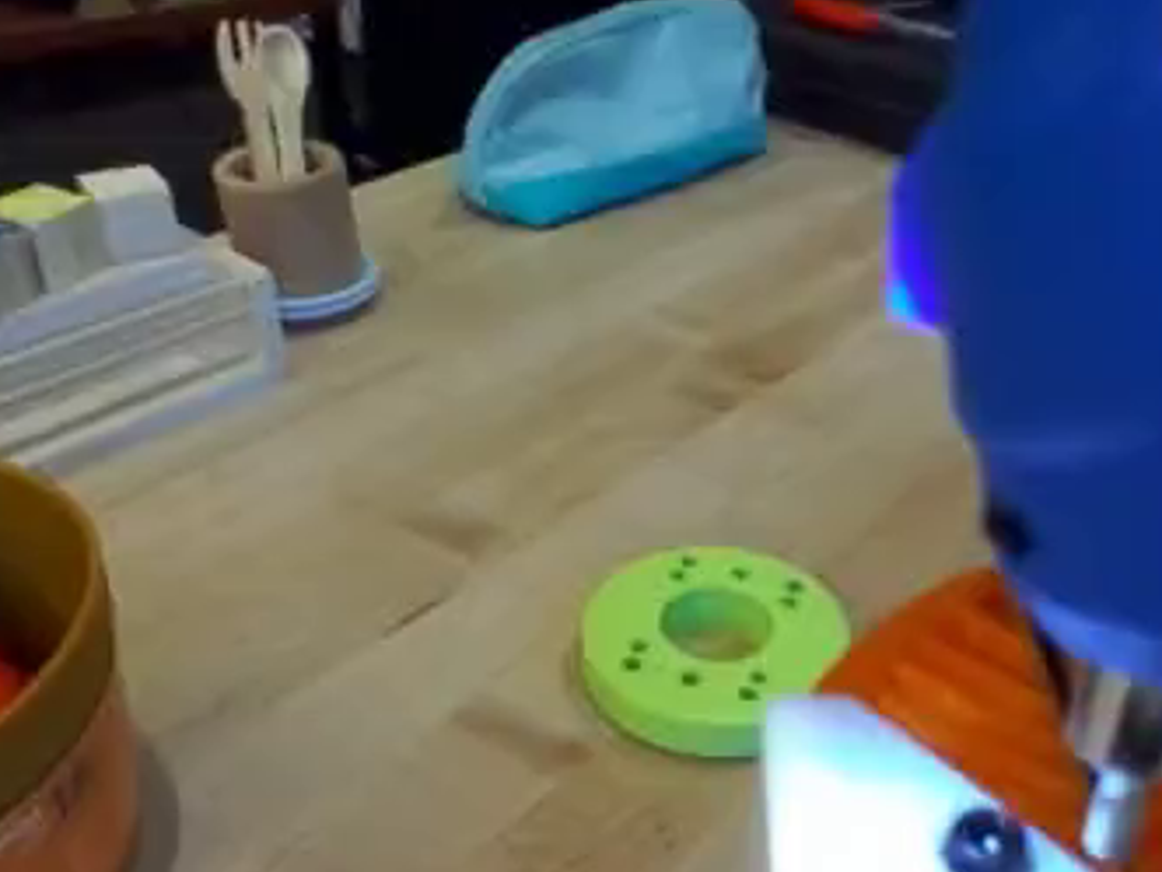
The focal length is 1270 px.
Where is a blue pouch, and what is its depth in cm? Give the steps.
Location: (621, 106)
Opposite edges: (580, 22), (637, 195)
Apparent size = sqrt((637 - 580)^2 + (195 - 22)^2) = 182 px
Actual size: about 9.8 cm
Depth = focal length * actual size / apparent size = 1270 * 9.8 / 182 = 68.4 cm
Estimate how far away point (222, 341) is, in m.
0.540
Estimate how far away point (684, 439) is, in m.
0.543
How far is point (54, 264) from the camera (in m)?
0.503
